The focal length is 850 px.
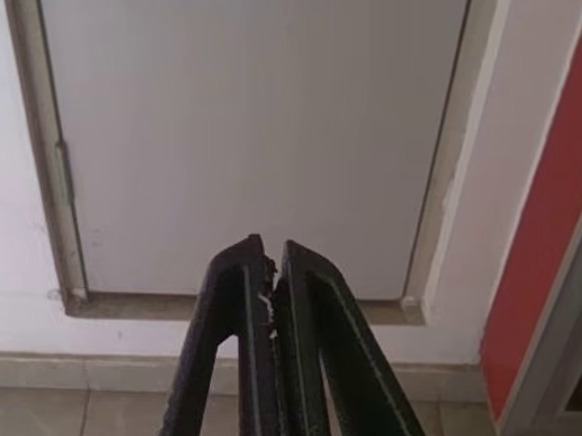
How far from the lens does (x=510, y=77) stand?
106.2cm

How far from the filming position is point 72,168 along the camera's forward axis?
1167 mm

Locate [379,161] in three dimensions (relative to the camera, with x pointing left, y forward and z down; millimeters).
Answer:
(-115, 1180, -74)

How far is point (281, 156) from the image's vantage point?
116.6 cm

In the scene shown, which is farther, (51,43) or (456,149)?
(456,149)

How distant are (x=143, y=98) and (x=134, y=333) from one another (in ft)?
1.401

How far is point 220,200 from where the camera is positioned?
1.214 metres

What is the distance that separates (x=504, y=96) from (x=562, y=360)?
34.4 centimetres

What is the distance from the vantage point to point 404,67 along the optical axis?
42.80 inches

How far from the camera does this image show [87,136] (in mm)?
1135

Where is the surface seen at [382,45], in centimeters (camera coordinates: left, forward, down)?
(-10.5, 106.6, -20.6)

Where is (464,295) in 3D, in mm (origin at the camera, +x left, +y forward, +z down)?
(-256, 1303, 116)

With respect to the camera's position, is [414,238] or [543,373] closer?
[543,373]

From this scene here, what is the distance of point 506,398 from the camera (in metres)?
1.208

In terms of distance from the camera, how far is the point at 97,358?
54.52 inches

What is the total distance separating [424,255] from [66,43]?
0.594m

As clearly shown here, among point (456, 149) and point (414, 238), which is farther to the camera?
point (414, 238)

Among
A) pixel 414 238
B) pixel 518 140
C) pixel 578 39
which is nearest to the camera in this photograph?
pixel 578 39

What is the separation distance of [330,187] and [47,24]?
43.5cm

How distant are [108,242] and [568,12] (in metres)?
0.682

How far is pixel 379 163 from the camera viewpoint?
1180mm

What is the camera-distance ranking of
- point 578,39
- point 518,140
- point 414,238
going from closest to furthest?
point 578,39
point 518,140
point 414,238

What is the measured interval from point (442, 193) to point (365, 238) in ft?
0.431
